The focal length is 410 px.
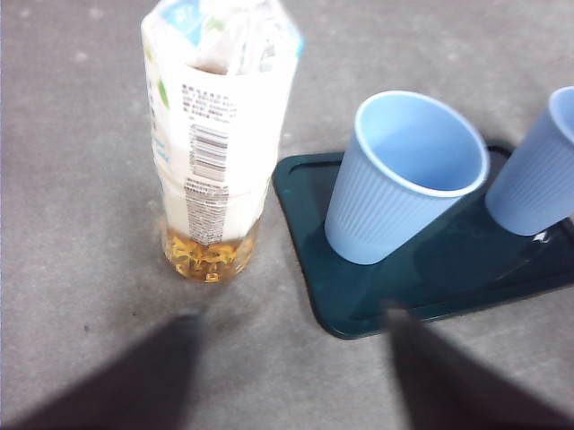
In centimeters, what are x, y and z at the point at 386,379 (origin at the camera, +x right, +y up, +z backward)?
(6.1, -10.8, -27.0)

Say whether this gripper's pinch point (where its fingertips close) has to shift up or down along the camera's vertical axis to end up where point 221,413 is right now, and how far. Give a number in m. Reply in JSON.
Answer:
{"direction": "down", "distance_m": 0.086}

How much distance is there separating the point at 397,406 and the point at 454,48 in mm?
444

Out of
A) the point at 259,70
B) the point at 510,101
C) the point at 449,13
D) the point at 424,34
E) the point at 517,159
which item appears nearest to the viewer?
the point at 259,70

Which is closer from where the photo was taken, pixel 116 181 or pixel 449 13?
pixel 116 181

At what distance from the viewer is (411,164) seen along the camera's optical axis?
0.289 meters

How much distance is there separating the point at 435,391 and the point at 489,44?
1.900 ft

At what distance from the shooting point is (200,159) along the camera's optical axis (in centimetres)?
17.6

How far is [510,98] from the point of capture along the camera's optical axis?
0.484m

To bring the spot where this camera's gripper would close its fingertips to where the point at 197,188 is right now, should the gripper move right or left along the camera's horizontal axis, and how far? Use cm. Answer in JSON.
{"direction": "left", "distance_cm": 4.6}

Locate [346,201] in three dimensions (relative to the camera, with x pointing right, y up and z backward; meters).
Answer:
(0.035, 0.010, -0.267)

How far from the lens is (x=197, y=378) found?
247 millimetres

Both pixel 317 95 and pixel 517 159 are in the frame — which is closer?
pixel 517 159

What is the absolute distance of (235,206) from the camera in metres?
0.210

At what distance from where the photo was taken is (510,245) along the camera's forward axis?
0.352 meters

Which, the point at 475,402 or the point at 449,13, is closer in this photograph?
the point at 475,402

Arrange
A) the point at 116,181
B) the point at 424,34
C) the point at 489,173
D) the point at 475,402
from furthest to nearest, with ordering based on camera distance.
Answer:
the point at 424,34 → the point at 489,173 → the point at 116,181 → the point at 475,402

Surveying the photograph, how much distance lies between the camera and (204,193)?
193 millimetres

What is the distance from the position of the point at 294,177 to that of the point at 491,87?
303mm

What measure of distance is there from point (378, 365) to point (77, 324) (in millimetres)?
193

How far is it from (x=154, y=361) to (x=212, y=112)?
9.8 centimetres

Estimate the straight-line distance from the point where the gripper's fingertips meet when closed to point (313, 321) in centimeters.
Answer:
16.4

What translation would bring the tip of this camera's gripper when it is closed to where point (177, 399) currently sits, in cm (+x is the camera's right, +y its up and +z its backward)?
(-2.9, -1.4, 2.6)

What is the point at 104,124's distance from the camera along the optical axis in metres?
0.336

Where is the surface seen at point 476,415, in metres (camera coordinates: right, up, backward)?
(0.031, -0.033, -0.068)

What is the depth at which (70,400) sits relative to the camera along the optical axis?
0.074 m

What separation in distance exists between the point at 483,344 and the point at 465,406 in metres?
0.261
